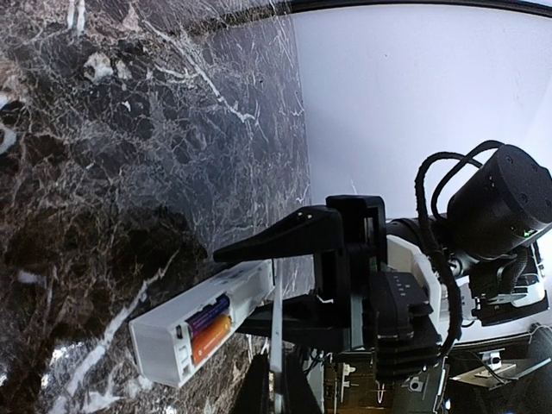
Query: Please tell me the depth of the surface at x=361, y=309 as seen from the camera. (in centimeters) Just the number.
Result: 16.5
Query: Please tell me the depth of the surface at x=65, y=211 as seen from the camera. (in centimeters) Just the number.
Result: 8.3
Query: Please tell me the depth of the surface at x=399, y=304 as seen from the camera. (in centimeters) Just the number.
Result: 9.6
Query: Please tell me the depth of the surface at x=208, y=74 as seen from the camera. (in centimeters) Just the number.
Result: 19.1
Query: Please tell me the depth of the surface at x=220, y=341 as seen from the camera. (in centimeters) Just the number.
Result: 13.5
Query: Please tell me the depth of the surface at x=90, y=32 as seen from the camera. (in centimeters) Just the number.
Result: 8.8
